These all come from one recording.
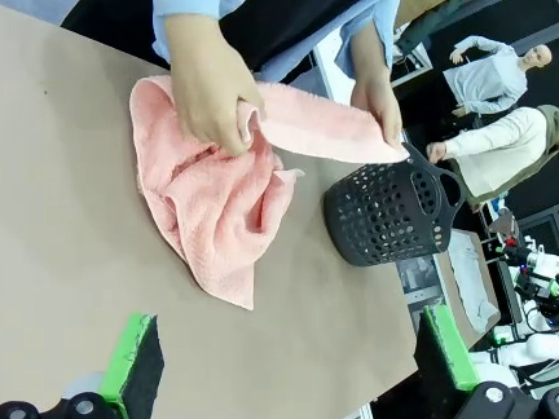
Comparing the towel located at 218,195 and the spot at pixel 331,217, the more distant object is the spot at pixel 331,217.
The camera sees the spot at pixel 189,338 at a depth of 55.6 cm.
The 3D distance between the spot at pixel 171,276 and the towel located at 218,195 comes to 13.5 cm.
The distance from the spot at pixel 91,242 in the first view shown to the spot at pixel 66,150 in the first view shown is 10.8 cm.
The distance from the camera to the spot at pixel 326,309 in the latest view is 83.7 cm.
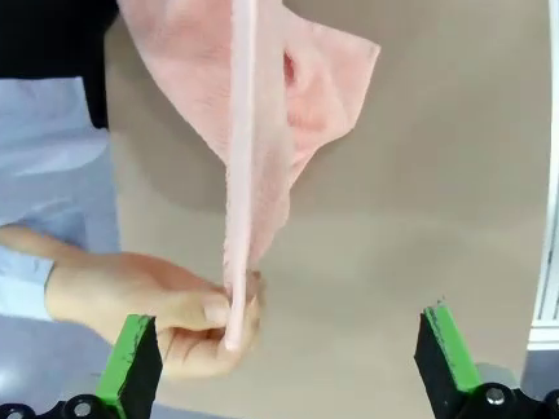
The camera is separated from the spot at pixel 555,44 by 59.7 cm.
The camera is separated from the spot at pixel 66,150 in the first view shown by 49.3 cm.
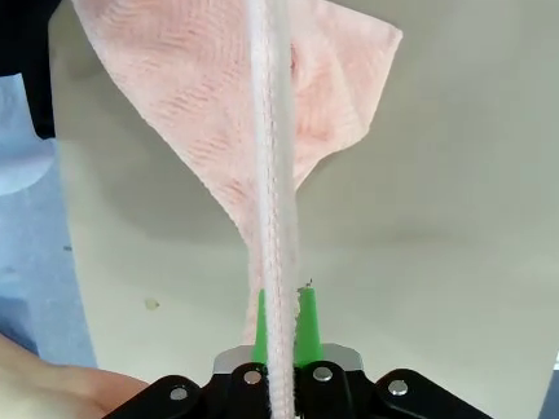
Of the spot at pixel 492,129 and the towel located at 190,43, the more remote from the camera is the spot at pixel 492,129.
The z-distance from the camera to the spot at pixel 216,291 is 52.2 cm.
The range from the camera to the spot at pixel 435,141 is 43.2 cm.
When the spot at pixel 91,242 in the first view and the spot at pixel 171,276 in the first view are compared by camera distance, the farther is the spot at pixel 171,276 in the first view.
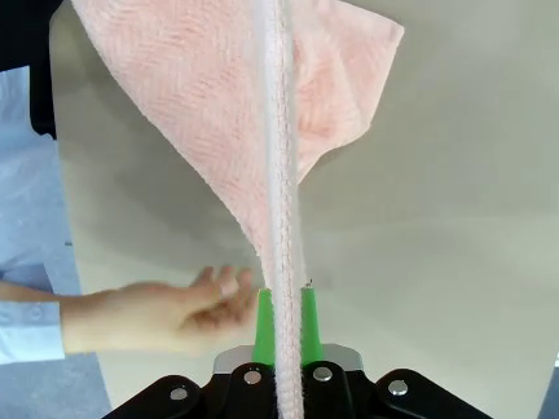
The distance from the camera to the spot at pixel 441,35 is 39.8 cm.
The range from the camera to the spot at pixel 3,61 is 41.6 cm.
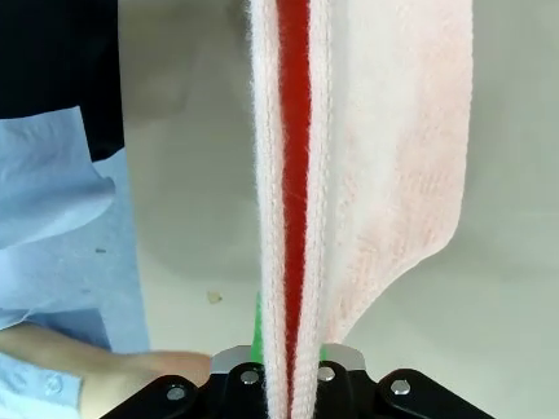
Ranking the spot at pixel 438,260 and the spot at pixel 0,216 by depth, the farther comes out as the spot at pixel 438,260.
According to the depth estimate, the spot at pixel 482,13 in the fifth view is 41.4 cm from the camera.
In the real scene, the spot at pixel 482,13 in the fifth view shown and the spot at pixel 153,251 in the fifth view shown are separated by 46.3 cm, point to point.
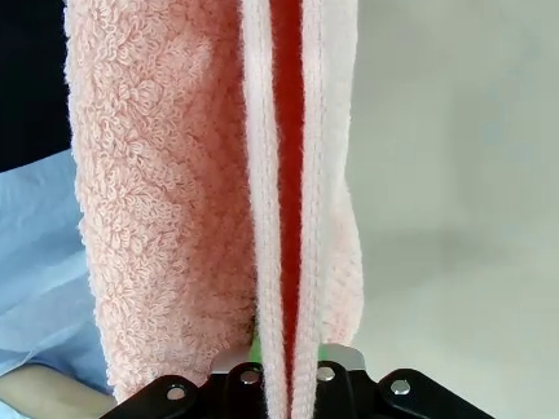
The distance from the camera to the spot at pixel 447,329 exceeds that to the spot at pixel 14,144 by 11.7 cm.
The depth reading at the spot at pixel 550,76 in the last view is 41.7 cm.
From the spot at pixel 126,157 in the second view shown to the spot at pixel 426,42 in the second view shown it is 43.1 cm.
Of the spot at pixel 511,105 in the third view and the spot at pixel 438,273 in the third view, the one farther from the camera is the spot at pixel 438,273 in the third view.
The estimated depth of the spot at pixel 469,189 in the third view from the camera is 44.1 cm.
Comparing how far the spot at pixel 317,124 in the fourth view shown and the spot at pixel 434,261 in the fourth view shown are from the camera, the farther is the spot at pixel 434,261 in the fourth view shown.
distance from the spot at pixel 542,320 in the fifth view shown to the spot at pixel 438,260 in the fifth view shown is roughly 16.1 cm
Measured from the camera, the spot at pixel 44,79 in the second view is 53.7 cm away.
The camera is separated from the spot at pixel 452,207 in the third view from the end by 44.9 cm.
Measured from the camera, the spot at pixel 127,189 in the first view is 55.4 cm away.
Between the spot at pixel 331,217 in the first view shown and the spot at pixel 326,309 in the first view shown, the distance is 19.3 cm.
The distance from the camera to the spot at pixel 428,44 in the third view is 40.4 cm.
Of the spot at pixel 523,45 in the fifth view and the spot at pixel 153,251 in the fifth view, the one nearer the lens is the spot at pixel 523,45 in the fifth view.
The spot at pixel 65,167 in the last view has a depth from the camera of 46.7 cm.
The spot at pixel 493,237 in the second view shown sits 55.2 cm from the camera.
